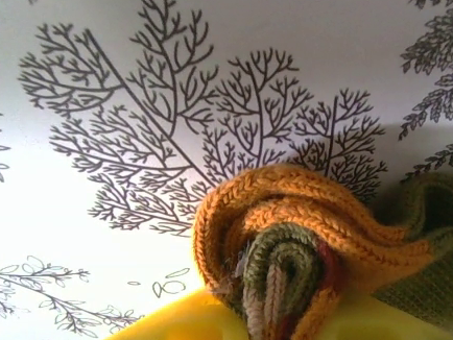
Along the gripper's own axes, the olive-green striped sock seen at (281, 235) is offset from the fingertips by 0.0 inches to the left, 1.0 inches up and 0.4 inches back.
